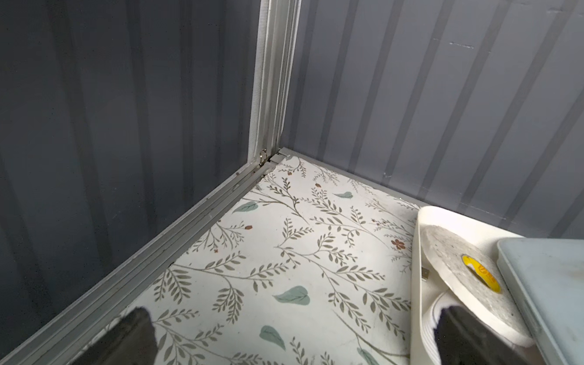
**Question:** Is pixel (27,15) farther from the camera than the white tray at (417,256), or is it the other way around?
**Answer:** white tray at (417,256)

**Question:** Give the depth of pixel (354,90) relative to the camera. Measure in millimetres. Digits only.
**Answer:** 426

**Question:** Tell me the distance from the viewpoint to pixel (138,256). Measure in millimetres. Digits only.
**Answer:** 316

**Question:** What distance is pixel (81,80) from the camera at? Measure in millimetres. Digits only.
**Answer:** 211

**Question:** Where along the depth axis is pixel (533,282), counting from the camera? Measure in millimetres. Digits only.
**Answer:** 251

**Question:** Let me know the depth of pixel (172,291). Measure in millimetres. Digits only.
**Answer:** 252

